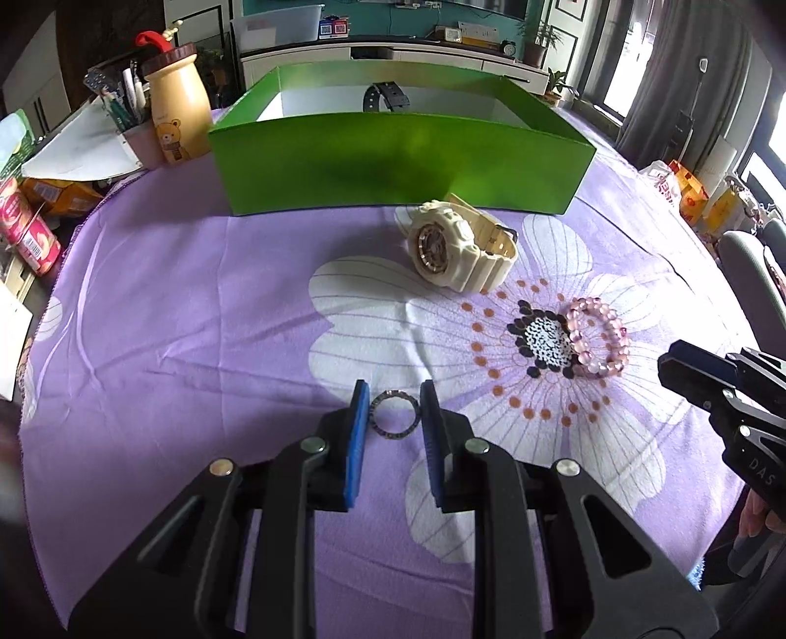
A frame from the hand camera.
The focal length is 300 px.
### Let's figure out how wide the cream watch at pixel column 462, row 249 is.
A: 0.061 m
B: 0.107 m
A

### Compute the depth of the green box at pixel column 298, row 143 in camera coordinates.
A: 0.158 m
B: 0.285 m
A

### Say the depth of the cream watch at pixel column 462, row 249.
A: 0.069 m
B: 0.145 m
B

